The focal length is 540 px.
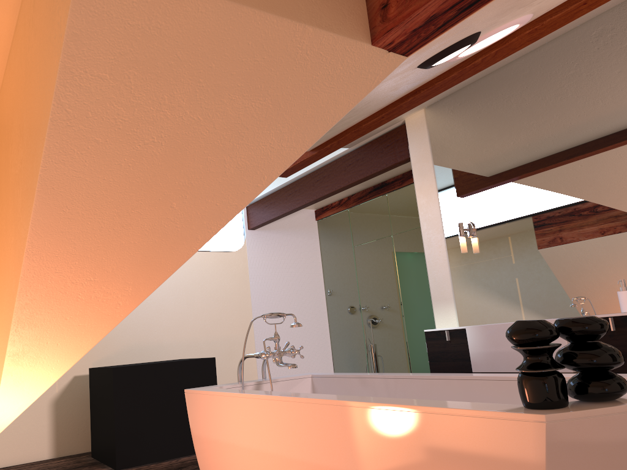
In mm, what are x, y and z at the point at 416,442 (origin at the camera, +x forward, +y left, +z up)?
(1501, -284, -513)

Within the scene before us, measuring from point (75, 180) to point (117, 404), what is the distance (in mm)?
3342

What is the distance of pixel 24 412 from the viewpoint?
4.84m

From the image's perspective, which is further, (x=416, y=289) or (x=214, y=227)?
(x=416, y=289)

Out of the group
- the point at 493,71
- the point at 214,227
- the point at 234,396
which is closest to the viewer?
the point at 214,227

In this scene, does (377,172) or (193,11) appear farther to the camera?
(377,172)

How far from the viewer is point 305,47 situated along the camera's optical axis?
1276 mm

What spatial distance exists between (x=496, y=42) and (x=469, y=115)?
1.42 meters

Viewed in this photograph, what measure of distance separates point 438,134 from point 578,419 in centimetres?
313

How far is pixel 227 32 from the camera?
1176mm

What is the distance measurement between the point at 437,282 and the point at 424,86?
5.51 ft

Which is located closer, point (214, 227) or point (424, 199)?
point (214, 227)

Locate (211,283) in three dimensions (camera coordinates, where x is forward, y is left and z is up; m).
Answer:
(6.08, 1.14, -0.30)

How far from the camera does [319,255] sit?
23.0 ft

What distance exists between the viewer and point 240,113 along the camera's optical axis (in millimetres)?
1350

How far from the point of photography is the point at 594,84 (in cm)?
308

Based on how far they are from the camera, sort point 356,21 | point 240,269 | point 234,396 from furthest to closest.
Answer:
1. point 240,269
2. point 234,396
3. point 356,21

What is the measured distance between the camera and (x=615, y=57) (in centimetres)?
300

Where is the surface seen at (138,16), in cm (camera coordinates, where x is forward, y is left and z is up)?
(108, 35, 48)

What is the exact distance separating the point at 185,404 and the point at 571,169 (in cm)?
340

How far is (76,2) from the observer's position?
1.02 metres

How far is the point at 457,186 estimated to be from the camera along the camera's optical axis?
386 centimetres

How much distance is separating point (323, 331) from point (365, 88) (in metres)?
5.54
